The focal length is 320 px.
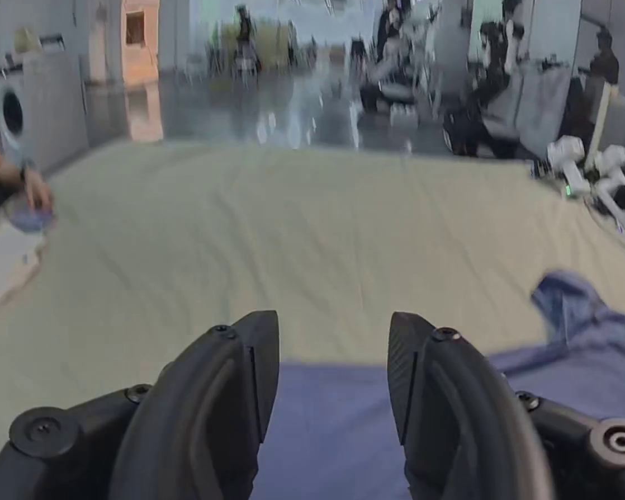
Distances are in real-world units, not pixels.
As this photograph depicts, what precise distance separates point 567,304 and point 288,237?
0.522 meters

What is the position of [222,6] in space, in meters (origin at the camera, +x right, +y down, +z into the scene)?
(-2.050, -4.966, 5.116)

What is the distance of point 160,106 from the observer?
3.761 metres

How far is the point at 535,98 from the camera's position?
7.968 ft

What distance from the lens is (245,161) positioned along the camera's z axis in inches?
34.71

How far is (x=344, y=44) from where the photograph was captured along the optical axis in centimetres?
569.1

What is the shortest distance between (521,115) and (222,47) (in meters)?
5.706

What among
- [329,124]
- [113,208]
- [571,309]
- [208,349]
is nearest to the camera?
[208,349]

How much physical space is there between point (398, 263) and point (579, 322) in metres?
0.337

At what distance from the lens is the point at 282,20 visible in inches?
215.91

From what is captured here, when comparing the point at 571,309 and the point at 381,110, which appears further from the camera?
the point at 381,110

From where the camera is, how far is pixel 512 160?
2.413m

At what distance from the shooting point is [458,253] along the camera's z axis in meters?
0.558

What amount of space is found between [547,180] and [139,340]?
1.215 metres

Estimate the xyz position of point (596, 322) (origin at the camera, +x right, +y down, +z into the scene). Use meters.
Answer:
(0.467, 0.154, 0.388)

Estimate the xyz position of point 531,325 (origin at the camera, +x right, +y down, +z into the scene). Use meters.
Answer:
(0.328, 0.132, 0.406)

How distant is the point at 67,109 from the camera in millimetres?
1779

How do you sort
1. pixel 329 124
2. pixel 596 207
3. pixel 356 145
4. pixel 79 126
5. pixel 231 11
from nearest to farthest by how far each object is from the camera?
pixel 596 207 < pixel 79 126 < pixel 356 145 < pixel 329 124 < pixel 231 11

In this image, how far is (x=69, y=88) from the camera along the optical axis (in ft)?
5.642

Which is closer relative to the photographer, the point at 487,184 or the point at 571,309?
the point at 571,309

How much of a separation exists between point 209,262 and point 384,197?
0.440 m

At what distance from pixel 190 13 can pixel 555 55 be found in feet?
21.261

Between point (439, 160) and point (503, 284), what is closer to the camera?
point (503, 284)
